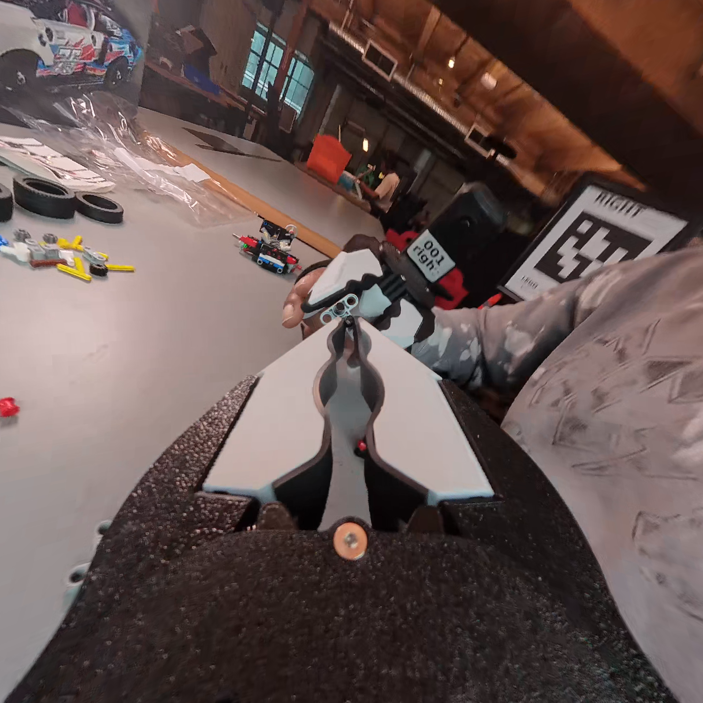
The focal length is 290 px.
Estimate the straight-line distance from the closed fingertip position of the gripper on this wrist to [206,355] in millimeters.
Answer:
168

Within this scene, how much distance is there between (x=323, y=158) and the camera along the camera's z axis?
2.525m

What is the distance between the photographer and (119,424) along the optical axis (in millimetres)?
180

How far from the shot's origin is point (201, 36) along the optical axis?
2588 millimetres

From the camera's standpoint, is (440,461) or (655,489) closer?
(440,461)

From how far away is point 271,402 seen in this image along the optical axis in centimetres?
8.6

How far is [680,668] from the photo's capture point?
0.476 feet

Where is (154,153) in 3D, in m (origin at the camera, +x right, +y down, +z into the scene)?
(-0.349, -0.351, 0.523)

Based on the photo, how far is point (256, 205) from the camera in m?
0.641

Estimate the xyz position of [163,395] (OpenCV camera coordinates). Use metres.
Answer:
(-0.134, 0.031, 0.210)

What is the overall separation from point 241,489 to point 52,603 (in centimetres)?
12.9

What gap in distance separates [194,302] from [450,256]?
0.258m

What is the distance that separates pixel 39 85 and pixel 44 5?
0.285 feet

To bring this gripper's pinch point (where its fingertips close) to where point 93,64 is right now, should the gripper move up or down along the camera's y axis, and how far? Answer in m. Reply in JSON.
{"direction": "up", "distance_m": 0.414}

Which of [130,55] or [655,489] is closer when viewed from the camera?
[655,489]

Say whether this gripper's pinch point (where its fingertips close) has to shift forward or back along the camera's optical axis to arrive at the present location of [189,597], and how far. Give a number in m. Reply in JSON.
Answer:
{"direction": "back", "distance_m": 0.108}

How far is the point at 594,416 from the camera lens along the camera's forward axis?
9.20 inches

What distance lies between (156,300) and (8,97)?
0.390m

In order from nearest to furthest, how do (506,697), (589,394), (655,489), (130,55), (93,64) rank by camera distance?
(506,697), (655,489), (589,394), (93,64), (130,55)

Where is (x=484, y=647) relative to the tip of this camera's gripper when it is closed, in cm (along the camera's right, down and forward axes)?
(1.8, 5.5, -11.2)

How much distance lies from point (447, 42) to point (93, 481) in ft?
21.861

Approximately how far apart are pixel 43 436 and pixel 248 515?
0.172 metres

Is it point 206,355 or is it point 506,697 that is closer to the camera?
point 506,697

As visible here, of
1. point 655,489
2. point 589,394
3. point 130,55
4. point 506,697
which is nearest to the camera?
point 506,697

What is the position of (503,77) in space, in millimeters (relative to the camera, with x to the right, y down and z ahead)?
(2298, -4130, 4444)

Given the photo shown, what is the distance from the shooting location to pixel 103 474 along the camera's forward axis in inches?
6.17

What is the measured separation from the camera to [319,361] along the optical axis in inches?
4.05
